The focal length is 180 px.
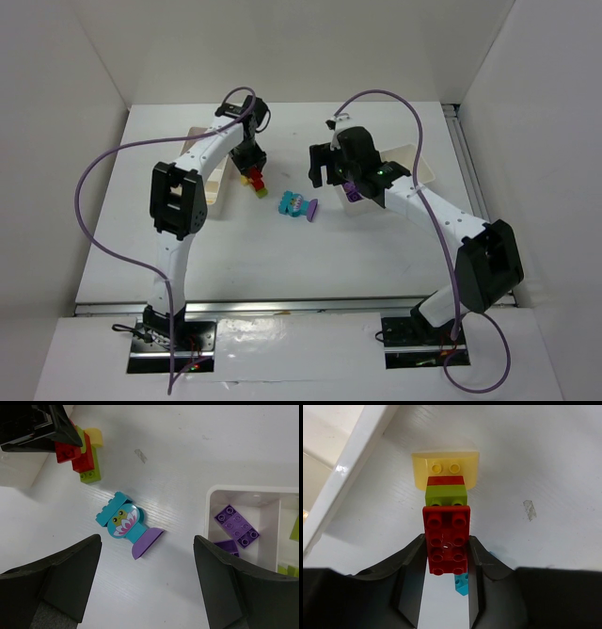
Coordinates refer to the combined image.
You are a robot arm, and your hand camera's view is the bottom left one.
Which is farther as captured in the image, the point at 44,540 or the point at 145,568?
the point at 44,540

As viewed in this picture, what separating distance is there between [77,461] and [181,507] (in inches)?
7.54

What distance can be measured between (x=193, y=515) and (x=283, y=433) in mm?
193

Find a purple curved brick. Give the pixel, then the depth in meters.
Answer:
(147, 540), 0.286 meters

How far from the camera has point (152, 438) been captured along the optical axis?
329 millimetres

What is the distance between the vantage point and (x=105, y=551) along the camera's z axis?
331 millimetres

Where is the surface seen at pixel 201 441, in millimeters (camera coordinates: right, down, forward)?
(81, -127, 313)

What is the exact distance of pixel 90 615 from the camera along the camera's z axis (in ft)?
1.08

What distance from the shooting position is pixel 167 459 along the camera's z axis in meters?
0.32

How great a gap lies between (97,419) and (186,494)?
0.23 metres

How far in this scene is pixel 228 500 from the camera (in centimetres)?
25.8

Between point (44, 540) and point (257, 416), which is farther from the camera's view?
point (44, 540)

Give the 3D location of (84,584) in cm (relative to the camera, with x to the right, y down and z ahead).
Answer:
(-4.4, 4.3, 11.5)

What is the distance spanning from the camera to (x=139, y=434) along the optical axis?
13.16 inches

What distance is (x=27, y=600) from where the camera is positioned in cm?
6.4

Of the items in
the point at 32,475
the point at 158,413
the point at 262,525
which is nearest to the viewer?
the point at 262,525

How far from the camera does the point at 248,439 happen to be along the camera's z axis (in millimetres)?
298

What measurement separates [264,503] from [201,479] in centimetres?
10.2
